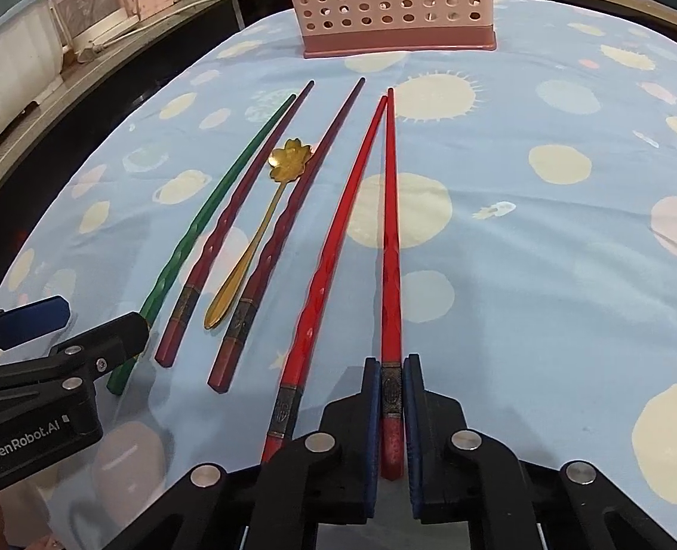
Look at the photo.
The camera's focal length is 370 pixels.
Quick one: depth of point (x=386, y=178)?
7.2in.
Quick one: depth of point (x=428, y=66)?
9.9in.
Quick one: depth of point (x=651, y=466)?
3.1in.
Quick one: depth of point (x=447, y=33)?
10.3in.
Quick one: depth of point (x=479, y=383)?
4.5in.
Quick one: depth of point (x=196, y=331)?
6.2in.
